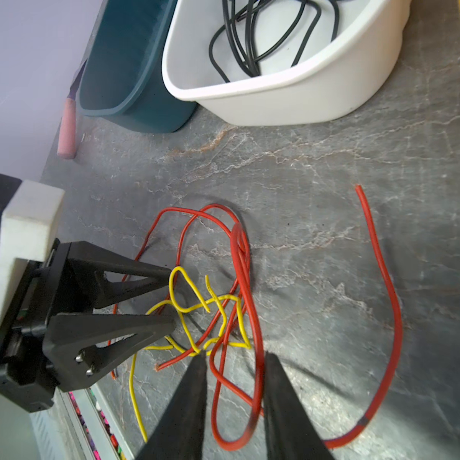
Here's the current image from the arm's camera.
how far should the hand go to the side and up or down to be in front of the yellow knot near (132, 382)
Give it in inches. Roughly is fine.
The sideways and vertical offset from the gripper's axis to the yellow knot near (132, 382) is 4 inches left and 6 inches down.
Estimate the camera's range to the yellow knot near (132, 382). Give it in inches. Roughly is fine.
The yellow knot near (132, 382) sits 9 inches from the camera.
